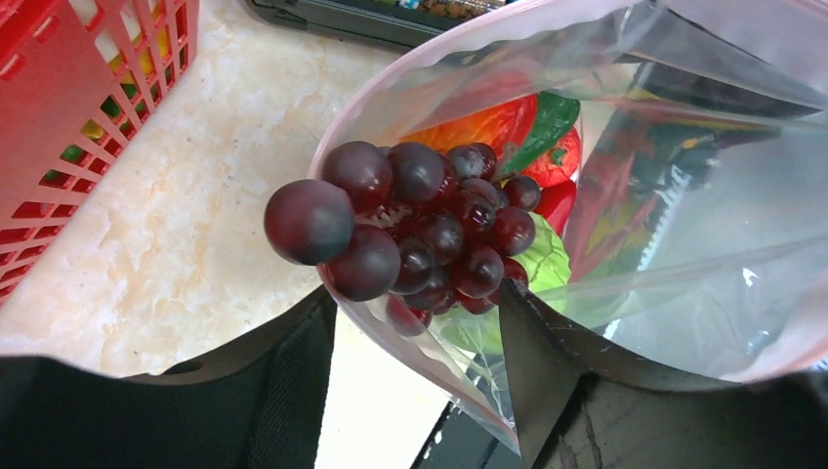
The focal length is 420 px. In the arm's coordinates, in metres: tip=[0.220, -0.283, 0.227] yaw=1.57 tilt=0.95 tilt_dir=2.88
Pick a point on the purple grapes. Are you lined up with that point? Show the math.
Purple grapes: pixel (420, 230)
Where the gripper would land if it went straight down: (420, 289)
Error right in the picture ~ -0.003 m
Error up in the picture ~ 0.020 m
Picture right, in the arm's axes = (cos(yaw), sin(yaw)) = (cos(1.57), sin(1.57)) = (0.001, 1.000)
Picture up, in the arm's axes = (-sin(yaw), cos(yaw)) = (-1.000, 0.001)
Move = error right * picture right + error up * picture up = -0.003 * (0.001, 1.000) + 0.020 * (-1.000, 0.001) = (-0.020, -0.003) m
Target = tip + move = (0.220, -0.283) + (-0.020, -0.003) = (0.200, -0.286) m
Length of the move = sqrt((-0.020)**2 + (-0.003)**2) = 0.02022 m
Lined up (within 0.02 m)? 0.02022 >= 0.02, so no
